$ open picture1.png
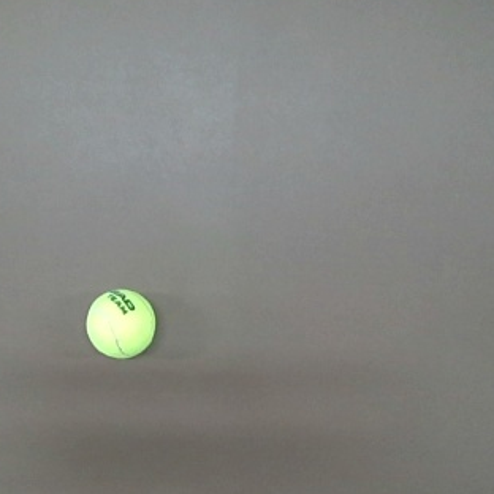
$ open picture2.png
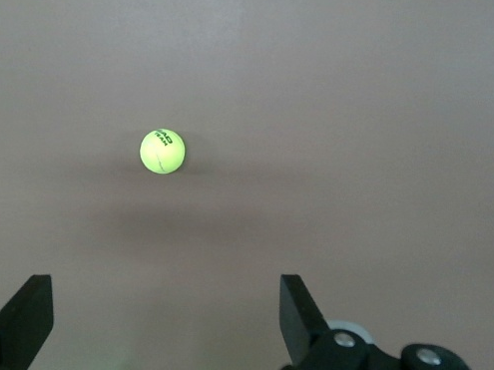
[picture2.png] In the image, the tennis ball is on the left.
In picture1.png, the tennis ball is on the left.
